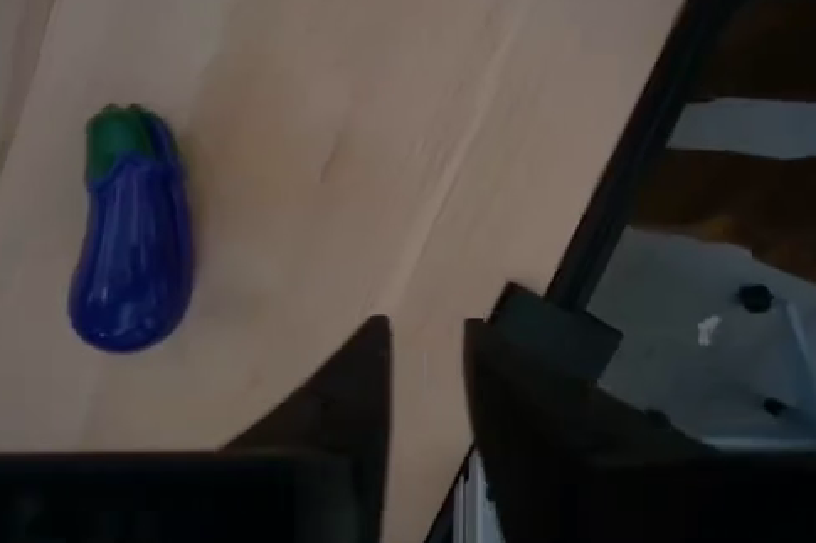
- What's the real length of the eggplant, longest dimension, in cm? Tell me briefly.
- The longest side of the eggplant is approximately 7 centimeters.
- Tell me the distance from the viewpoint to the eggplant. Use cm. Tell me briefly.
- From the viewpoint of this photo, the eggplant is 16 centimeters away.
